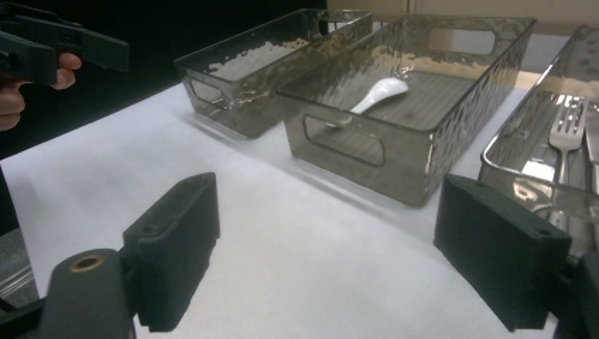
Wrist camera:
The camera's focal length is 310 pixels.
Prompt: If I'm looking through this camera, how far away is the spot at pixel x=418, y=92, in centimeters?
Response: About 39.2 cm.

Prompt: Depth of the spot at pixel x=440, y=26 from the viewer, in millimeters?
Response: About 397 mm.

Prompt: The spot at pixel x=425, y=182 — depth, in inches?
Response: About 9.2 in.

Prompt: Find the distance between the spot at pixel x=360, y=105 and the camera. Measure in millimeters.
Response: About 373 mm.

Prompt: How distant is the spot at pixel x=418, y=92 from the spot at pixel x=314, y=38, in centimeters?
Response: About 25.4 cm.

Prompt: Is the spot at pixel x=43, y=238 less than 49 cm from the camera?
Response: Yes.

